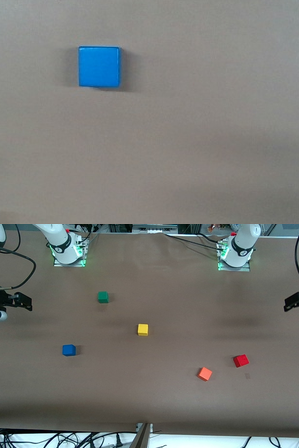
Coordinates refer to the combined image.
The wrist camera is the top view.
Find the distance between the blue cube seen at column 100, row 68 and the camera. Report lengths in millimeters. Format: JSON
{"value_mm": 465}

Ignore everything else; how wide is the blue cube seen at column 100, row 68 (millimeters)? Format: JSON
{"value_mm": 54}

